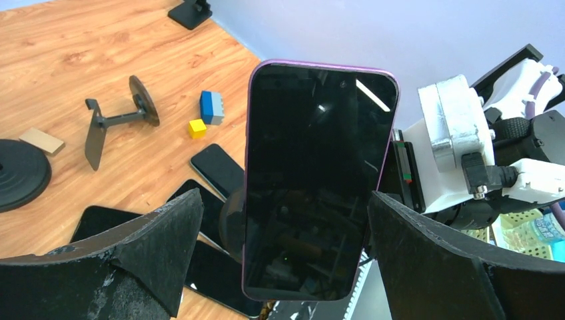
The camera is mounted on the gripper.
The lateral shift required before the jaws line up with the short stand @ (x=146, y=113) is 24.1 cm to the left.
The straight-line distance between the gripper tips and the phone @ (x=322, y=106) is 5.0 cm.
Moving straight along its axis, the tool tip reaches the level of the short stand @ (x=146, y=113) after 29.1 cm.
